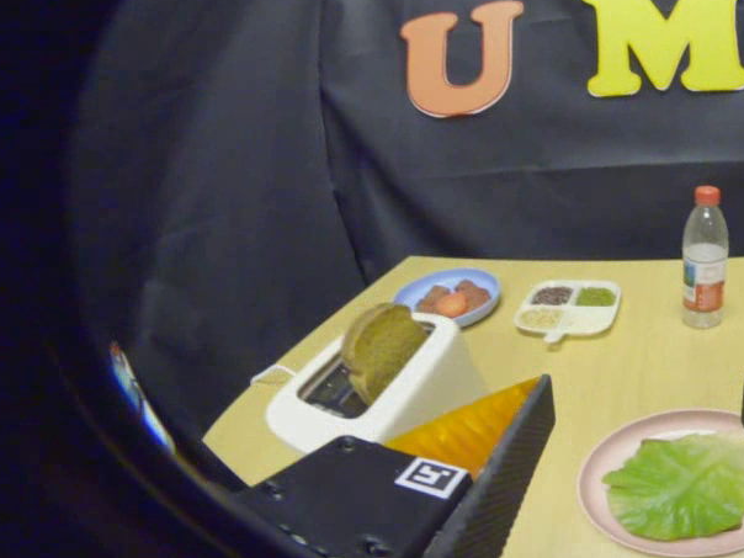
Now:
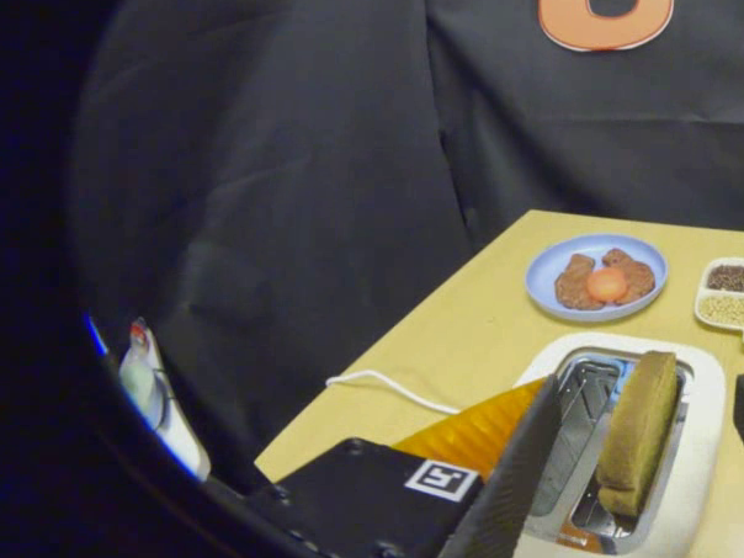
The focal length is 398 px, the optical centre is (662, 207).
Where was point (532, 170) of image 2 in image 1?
[409, 221]
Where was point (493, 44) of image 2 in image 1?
[372, 113]
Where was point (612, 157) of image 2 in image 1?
[469, 205]
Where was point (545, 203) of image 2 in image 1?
[420, 249]
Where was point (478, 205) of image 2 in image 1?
[371, 254]
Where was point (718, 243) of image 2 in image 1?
[548, 270]
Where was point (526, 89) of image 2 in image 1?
[399, 151]
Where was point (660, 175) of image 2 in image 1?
[509, 218]
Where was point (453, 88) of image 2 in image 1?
[345, 151]
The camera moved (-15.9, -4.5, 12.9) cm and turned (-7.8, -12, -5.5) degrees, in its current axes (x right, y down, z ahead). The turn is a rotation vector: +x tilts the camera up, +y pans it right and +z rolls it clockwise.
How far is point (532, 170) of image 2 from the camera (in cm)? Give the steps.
Same point in image 1: (409, 221)
Lens distortion: too large to triangulate
Depth by eye: about 84.4 cm
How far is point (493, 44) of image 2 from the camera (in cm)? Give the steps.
Same point in image 1: (372, 113)
Lens distortion: too large to triangulate
Depth by eye: about 70.7 cm
